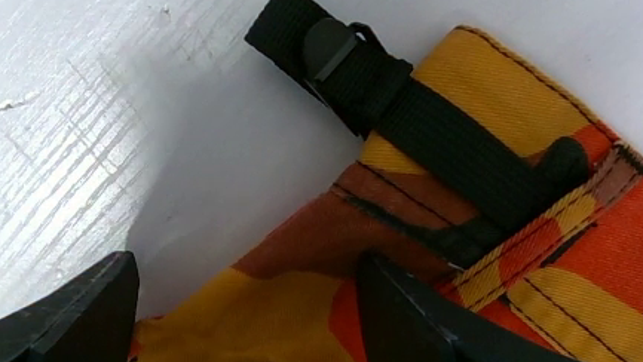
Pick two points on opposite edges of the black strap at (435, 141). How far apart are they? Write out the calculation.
Physical size: about 7.4 cm
Edge pixels: (268, 3), (528, 219)
Size in the image = sqrt((528 - 268)^2 + (219 - 3)^2) = 338 px
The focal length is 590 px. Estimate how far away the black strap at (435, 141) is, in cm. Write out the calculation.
Distance = focal length * physical size / size in the image = 590 * 7.4 / 338 = 12.9 cm
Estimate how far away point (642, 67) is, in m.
0.134
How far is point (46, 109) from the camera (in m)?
0.142
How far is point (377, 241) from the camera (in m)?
0.131
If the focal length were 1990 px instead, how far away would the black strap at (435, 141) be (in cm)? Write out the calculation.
Distance = focal length * physical size / size in the image = 1990 * 7.4 / 338 = 43.6 cm
